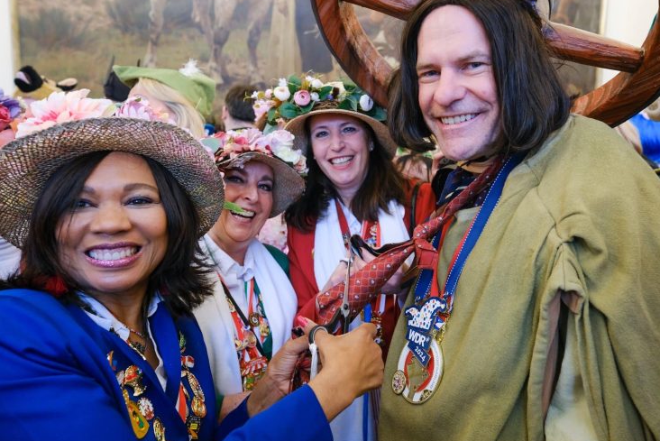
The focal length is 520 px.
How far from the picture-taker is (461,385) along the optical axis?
1.21 meters

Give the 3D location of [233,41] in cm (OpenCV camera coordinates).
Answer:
(-135, -254, 728)

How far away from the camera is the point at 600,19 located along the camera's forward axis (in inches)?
263

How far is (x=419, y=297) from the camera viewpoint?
4.96 ft

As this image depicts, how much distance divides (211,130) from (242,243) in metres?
2.90

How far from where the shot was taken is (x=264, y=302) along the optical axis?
240 centimetres

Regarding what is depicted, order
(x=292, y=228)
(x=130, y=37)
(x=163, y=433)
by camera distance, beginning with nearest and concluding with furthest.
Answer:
(x=163, y=433)
(x=292, y=228)
(x=130, y=37)

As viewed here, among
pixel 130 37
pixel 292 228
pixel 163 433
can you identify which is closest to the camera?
pixel 163 433

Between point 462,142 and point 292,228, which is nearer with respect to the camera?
point 462,142

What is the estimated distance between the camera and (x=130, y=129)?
4.25 ft

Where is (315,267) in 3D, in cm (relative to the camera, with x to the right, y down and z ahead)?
(-7, 24, 267)

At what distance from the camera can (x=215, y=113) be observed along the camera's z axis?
7.35 metres

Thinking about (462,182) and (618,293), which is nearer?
(618,293)

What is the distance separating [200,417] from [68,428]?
19.5 inches

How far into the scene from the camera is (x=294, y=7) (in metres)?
7.26

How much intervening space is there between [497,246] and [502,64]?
48 cm

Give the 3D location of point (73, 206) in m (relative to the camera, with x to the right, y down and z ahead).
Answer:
(-0.63, -0.04, 1.32)

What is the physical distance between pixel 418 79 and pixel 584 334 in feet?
2.81

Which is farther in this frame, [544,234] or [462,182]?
[462,182]

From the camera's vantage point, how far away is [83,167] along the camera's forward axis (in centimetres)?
132

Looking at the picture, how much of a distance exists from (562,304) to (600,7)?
23.1 ft

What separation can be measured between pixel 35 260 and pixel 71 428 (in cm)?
46

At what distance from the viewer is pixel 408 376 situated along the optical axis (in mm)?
1412
